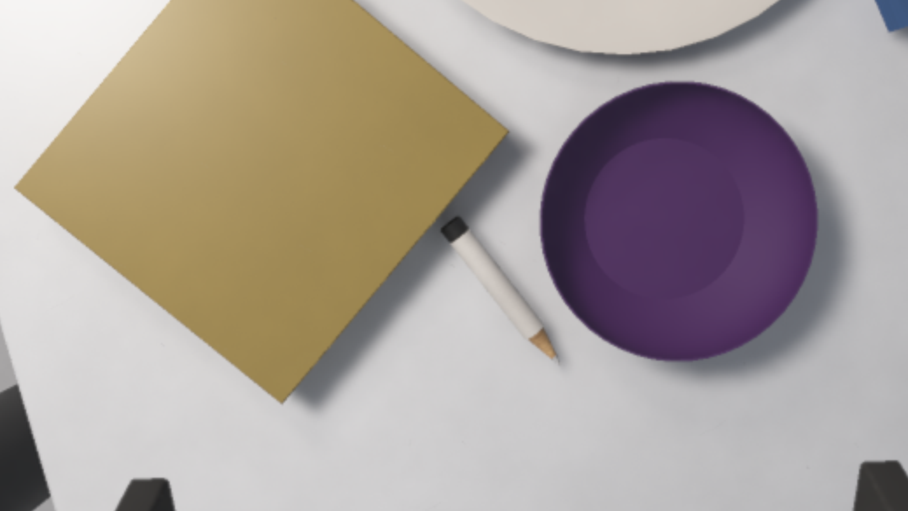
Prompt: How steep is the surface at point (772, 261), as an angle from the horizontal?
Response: 43°.

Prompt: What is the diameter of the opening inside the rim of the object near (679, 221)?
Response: 133 millimeters.

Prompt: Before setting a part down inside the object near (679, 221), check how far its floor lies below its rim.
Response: 31 millimeters.

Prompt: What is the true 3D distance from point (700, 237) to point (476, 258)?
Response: 116 millimeters.

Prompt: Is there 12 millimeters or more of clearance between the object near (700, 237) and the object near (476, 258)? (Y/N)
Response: Y.

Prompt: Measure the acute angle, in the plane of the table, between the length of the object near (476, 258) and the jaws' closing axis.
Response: 54°.

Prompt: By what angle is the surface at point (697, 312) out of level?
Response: 35°.

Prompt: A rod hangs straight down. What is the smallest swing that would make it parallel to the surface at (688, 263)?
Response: 90°.

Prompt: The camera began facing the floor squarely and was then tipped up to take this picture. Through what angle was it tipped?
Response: 5°.

